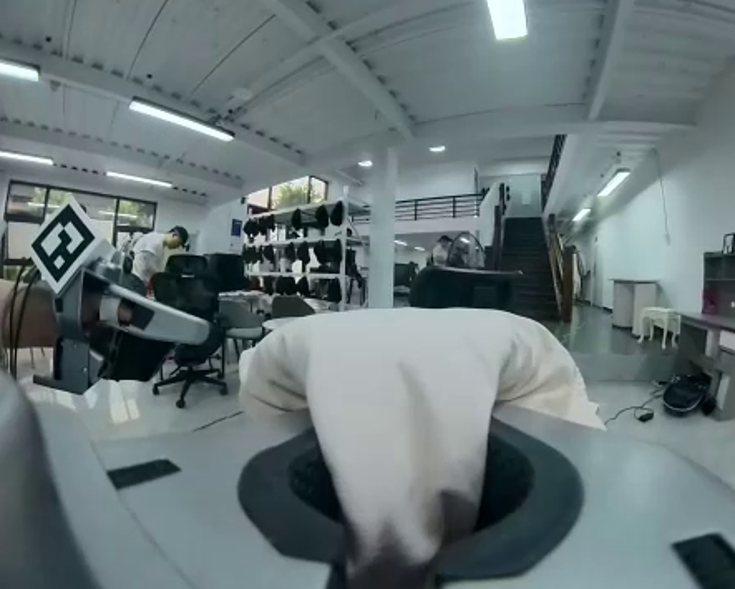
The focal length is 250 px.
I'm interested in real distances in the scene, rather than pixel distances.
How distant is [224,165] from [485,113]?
4.45 m

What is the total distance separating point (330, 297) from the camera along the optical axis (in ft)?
9.29

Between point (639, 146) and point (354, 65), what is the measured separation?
380.2 centimetres

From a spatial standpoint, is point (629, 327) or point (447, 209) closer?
point (629, 327)

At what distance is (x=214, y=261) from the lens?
10.074 ft

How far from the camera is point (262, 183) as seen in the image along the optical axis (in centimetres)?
455.6

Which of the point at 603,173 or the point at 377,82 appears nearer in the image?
the point at 377,82

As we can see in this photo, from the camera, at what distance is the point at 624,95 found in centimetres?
115.9

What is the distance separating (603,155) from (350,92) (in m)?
3.61

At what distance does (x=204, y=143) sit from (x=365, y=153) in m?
2.57

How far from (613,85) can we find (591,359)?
2770 millimetres

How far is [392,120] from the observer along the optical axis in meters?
2.36

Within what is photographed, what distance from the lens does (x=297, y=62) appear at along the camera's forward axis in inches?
68.62

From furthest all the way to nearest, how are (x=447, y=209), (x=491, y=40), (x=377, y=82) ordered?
(x=447, y=209)
(x=377, y=82)
(x=491, y=40)

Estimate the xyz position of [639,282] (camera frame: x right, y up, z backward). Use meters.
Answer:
(3.542, 0.063, -2.123)

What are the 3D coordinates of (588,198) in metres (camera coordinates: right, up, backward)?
(4.456, 1.941, -3.651)

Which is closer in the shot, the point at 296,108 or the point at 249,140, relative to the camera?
the point at 296,108

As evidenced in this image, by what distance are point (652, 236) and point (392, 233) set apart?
3.79 m

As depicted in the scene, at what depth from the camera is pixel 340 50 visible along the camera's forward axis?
1.52 metres

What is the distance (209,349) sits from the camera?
6.540 feet

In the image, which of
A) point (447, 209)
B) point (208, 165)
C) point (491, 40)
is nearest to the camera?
point (491, 40)

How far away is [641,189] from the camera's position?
7.201ft

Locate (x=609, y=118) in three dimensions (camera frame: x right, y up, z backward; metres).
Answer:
(2.349, 1.761, -1.404)
